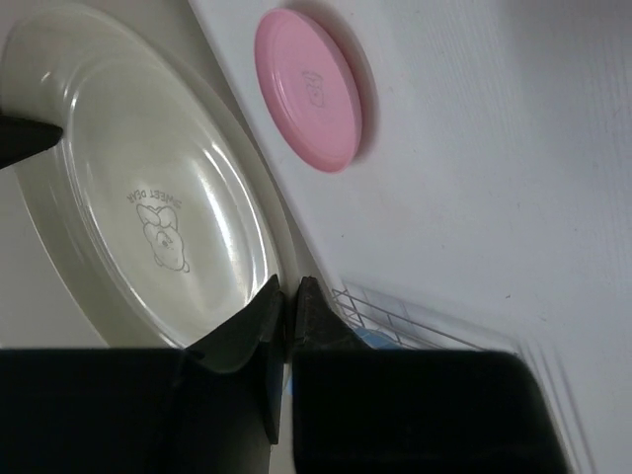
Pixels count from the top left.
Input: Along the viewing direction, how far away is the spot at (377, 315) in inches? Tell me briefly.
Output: Roughly 27.2 in.
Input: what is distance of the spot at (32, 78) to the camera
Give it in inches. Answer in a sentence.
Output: Its depth is about 6.8 in.
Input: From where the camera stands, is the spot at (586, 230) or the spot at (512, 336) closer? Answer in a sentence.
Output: The nearer one is the spot at (586, 230).
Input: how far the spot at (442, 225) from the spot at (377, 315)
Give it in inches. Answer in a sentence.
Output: It's about 12.3 in.
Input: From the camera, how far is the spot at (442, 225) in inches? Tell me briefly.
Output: Looks like 16.4 in.
